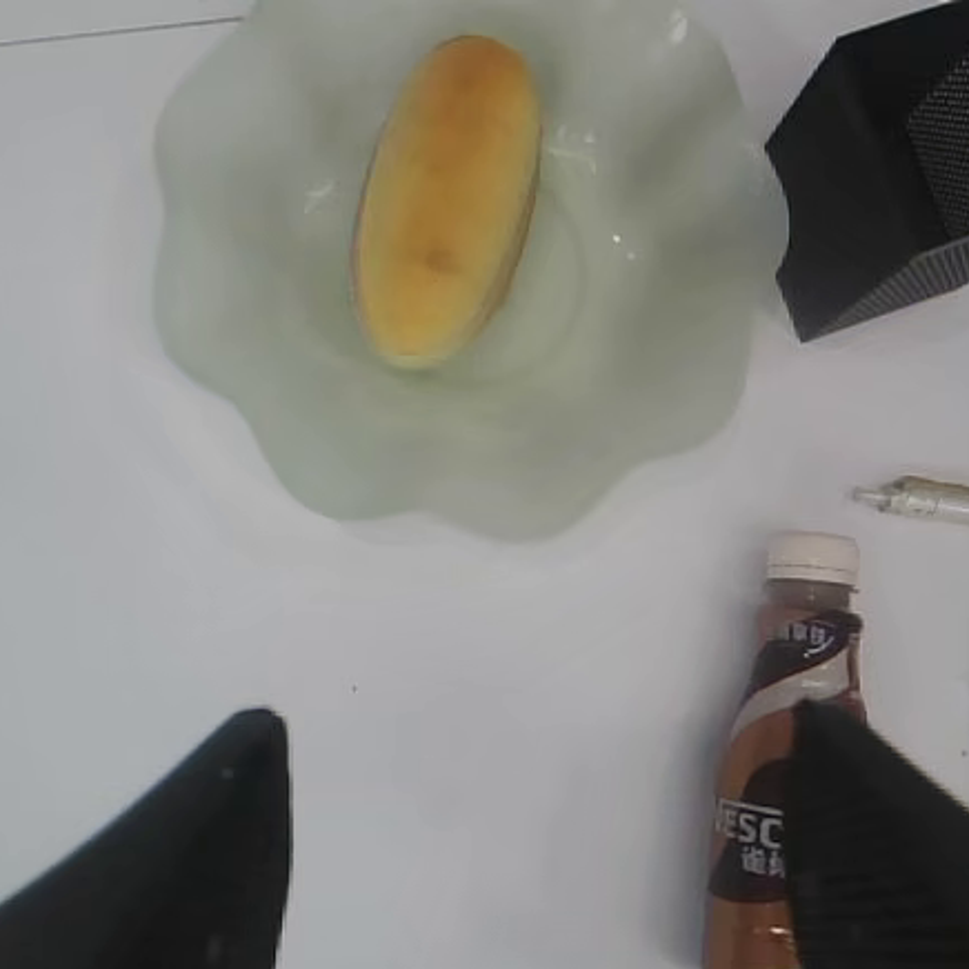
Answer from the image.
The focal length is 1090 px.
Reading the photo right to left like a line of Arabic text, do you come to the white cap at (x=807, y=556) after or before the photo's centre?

before

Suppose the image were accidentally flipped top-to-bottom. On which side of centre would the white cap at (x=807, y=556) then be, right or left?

right

